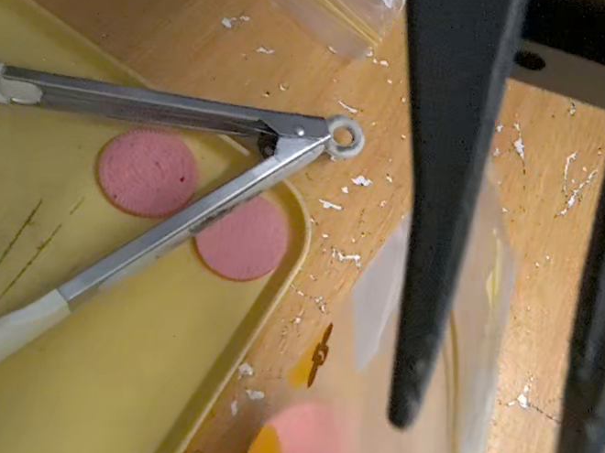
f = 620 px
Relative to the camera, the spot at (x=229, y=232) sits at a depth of 322mm.
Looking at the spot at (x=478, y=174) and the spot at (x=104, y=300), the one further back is the spot at (x=104, y=300).
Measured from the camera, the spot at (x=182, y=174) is 329mm away.
